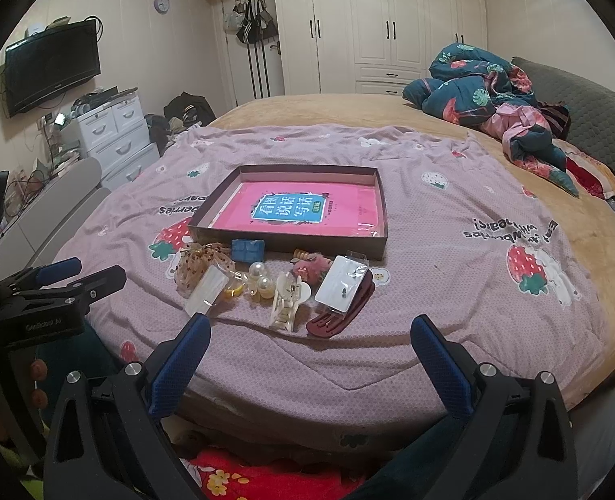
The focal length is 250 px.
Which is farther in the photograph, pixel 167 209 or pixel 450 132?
pixel 450 132

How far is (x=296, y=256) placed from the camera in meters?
0.337

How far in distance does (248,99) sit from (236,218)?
336.9 centimetres

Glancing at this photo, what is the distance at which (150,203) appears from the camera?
19.59 inches

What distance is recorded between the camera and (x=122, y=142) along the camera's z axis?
1.121 m

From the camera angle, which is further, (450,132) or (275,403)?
(450,132)

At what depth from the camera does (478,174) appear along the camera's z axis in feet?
1.613

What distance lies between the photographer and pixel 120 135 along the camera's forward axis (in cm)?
109.4

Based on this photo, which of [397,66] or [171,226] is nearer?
[171,226]

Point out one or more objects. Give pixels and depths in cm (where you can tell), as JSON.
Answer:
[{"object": "crumpled floral quilt", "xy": [493, 91], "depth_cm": 74.8}, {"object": "sheer brown scrunchie", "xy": [200, 263], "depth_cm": 30.8}, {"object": "pink fluffy clip", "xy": [308, 267], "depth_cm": 28.9}, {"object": "blue clip", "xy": [248, 250], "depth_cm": 32.8}, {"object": "wall TV", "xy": [50, 67]}, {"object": "shallow brown box", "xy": [383, 208], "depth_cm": 37.4}]

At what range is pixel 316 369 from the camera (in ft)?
0.763

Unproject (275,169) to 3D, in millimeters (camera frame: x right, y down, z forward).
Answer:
(-69, -173, 514)

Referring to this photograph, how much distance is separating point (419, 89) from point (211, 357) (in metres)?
1.555

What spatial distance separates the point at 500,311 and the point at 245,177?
0.542m

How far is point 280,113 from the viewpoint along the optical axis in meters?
1.088

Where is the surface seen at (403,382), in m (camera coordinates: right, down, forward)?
(0.097, 0.134, 0.212)

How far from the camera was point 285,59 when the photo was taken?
82.78 inches

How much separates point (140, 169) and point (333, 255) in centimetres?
160.6
